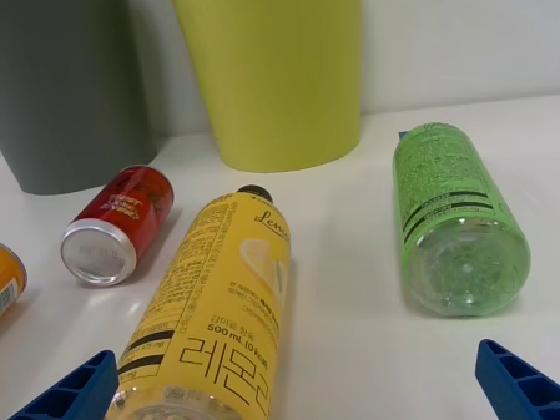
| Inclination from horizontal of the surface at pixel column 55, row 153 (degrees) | 84 |
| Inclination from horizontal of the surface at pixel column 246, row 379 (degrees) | 58 |
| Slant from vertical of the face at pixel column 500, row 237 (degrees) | 3 |
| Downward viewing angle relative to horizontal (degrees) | 26 |
